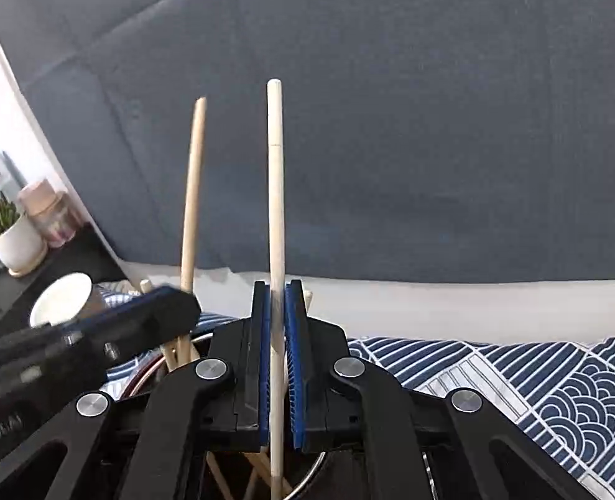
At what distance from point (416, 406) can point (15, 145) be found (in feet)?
2.229

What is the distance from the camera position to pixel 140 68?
11.62 inches

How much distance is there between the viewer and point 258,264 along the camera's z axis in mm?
431

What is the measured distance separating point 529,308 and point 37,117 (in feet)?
2.072

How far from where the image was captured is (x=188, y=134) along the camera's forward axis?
332mm

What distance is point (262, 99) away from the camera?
0.280 m

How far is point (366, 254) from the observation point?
36.3cm

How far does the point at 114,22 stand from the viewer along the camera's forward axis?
0.872 feet

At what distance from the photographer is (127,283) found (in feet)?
1.873

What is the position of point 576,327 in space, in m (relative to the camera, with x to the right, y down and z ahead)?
(0.247, 0.079, 0.282)

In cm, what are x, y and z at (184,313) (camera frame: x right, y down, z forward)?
(-4.6, 2.5, 14.0)

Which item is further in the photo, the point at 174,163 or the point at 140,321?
the point at 174,163

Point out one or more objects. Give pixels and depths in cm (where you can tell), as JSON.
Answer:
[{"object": "potted plant", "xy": [12, 234], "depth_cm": 43.3}, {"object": "upright chopstick", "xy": [277, 184], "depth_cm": 13.2}, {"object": "metal-rimmed holder", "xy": [301, 489]}]

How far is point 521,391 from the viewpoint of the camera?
0.258m

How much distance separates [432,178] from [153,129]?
264 millimetres

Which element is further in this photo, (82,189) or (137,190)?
(82,189)

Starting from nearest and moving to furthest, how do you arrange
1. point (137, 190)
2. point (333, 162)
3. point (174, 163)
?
point (333, 162)
point (174, 163)
point (137, 190)

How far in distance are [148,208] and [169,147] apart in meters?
0.113
